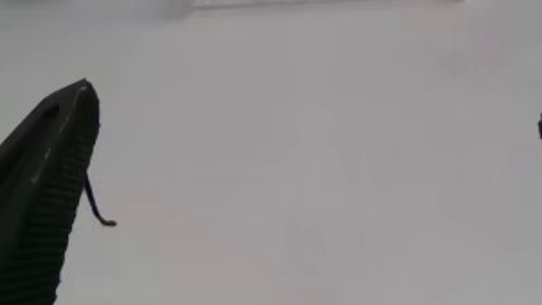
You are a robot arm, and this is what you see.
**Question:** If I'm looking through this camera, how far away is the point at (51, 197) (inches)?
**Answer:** It's 3.7 inches away.

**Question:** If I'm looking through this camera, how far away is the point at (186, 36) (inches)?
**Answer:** It's 17.8 inches away.

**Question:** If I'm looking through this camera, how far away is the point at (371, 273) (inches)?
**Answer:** It's 11.4 inches away.

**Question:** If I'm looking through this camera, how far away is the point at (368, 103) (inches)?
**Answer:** It's 15.1 inches away.

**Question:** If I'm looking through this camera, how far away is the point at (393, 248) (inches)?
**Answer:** It's 11.8 inches away.

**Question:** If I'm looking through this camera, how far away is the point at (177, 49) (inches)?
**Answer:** It's 17.3 inches away.

